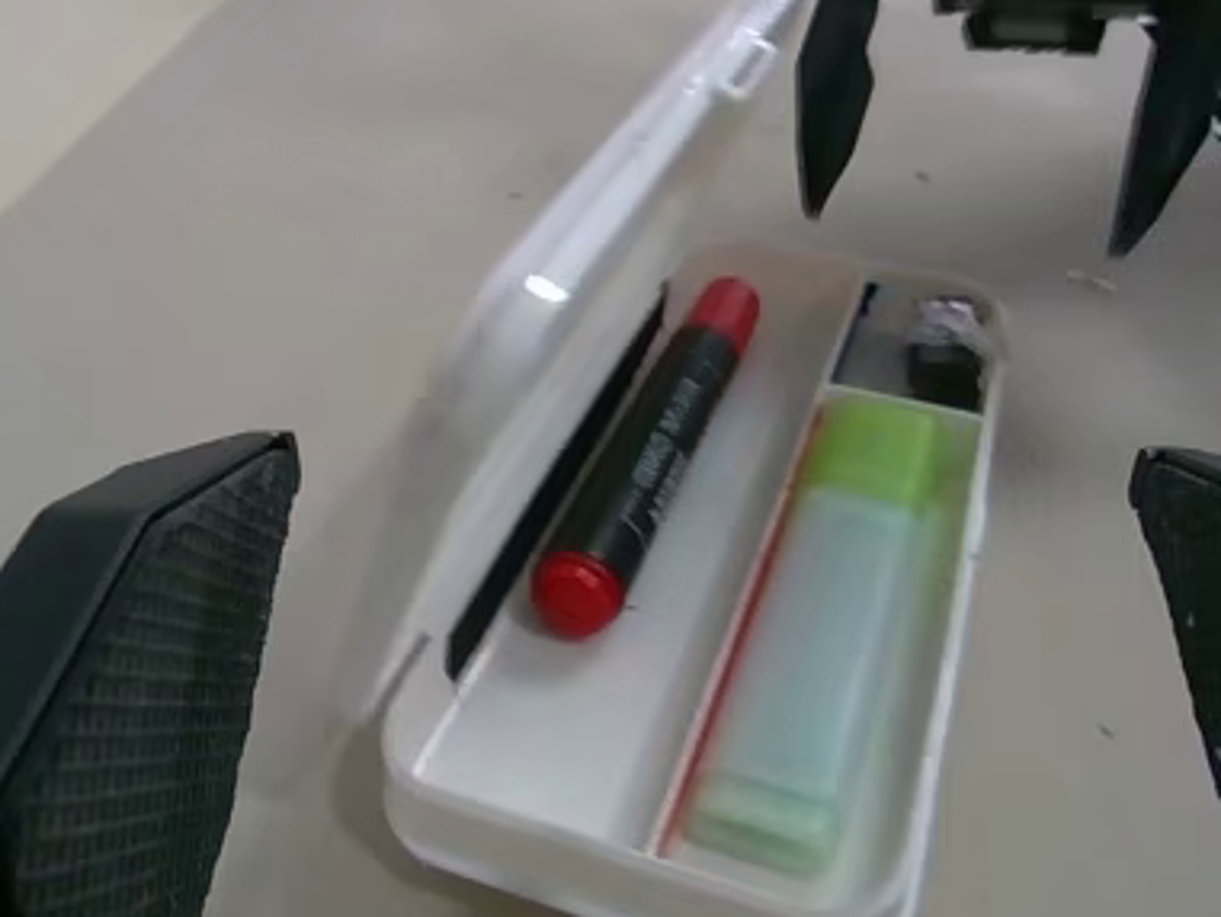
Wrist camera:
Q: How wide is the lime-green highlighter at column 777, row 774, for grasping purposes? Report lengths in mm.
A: It measures about 25 mm.
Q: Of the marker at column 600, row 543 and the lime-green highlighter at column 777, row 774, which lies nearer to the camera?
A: Pretty sure it's the lime-green highlighter.
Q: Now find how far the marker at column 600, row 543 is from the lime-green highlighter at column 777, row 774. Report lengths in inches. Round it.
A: 2 in
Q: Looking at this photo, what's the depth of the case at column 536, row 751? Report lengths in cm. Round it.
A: Estimated at 21 cm.
